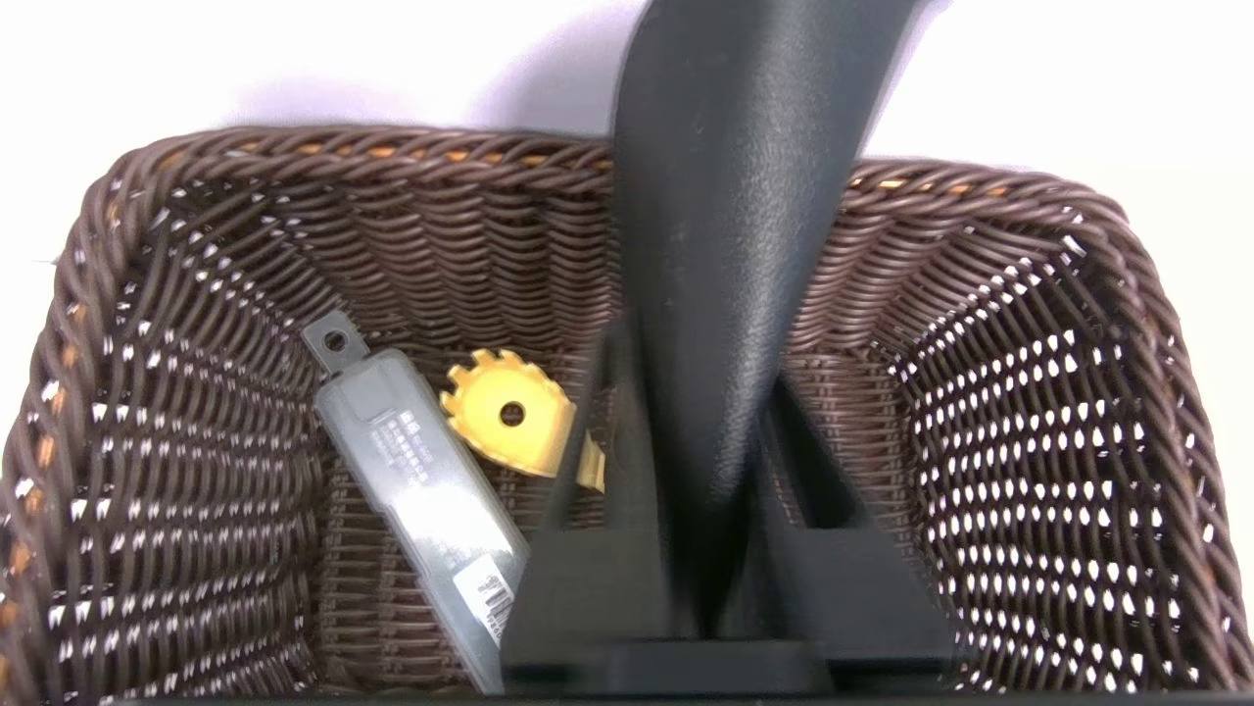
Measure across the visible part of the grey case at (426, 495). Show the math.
Physical size ~ 3.6 cm
Edges: (386, 519), (477, 466)
Apparent size = sqrt((477 - 386)**2 + (519 - 466)**2) = 105 px
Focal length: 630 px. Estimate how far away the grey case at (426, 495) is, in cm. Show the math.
Distance = focal length * physical size / apparent size = 630 * 3.6 / 105 = 21.6 cm
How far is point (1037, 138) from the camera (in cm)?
18.1
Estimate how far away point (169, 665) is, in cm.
16.7
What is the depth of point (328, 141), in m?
0.170
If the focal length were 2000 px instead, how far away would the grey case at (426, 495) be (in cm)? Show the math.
Distance = focal length * physical size / apparent size = 2000 * 3.6 / 105 = 68.6 cm
